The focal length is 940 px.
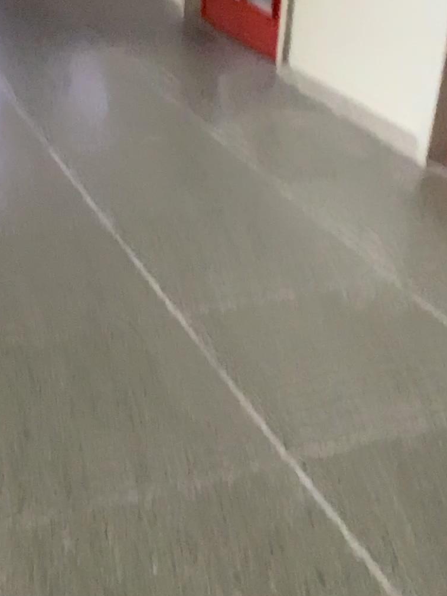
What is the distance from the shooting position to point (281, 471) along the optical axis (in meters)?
2.03

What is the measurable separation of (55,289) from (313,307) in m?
0.73

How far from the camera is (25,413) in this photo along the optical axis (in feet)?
7.02

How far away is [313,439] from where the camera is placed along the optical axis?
212cm

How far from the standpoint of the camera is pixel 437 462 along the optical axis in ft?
6.82

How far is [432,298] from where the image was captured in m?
2.72

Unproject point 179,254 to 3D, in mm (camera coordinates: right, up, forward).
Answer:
(-134, 136, 2897)

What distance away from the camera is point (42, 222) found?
3.03 metres

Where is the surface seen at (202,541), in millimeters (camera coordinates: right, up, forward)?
(-42, -476, 1830)

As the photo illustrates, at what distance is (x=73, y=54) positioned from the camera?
4.76m

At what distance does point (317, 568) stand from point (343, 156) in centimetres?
218

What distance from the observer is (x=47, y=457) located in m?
2.01

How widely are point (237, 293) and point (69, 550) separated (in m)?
1.09

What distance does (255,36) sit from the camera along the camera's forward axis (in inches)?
194

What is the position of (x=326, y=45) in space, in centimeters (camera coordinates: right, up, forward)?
(45, 112, 421)
